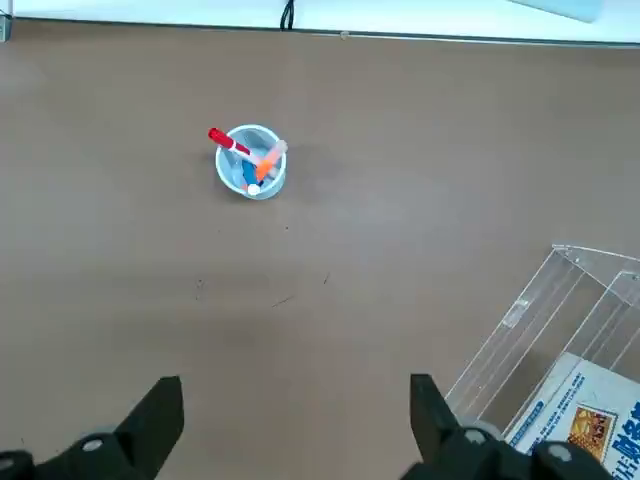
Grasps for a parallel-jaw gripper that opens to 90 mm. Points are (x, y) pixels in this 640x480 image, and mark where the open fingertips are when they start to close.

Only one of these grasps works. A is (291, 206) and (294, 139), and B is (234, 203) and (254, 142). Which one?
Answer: B

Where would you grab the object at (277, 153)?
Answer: [[244, 204], [252, 140]]

